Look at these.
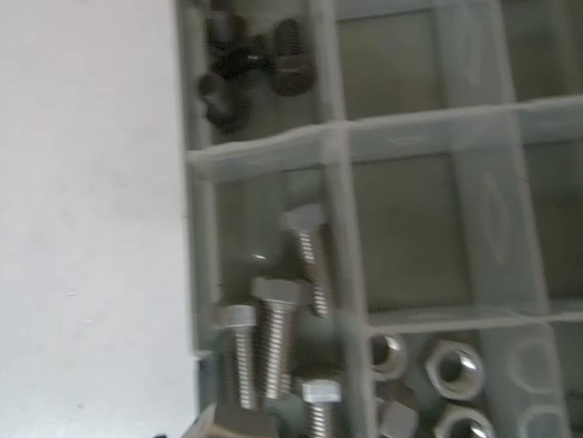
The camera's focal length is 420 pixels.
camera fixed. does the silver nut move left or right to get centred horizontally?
left

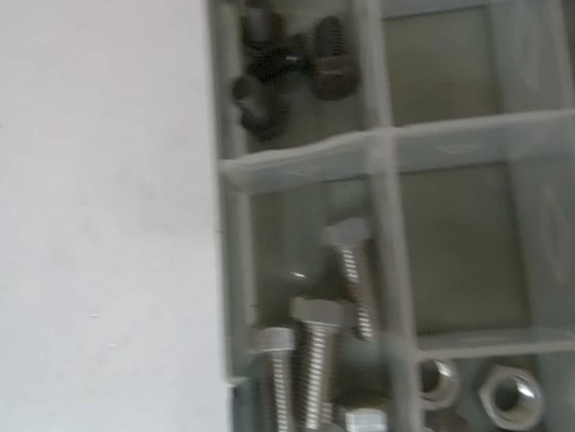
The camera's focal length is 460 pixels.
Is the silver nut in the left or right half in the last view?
right

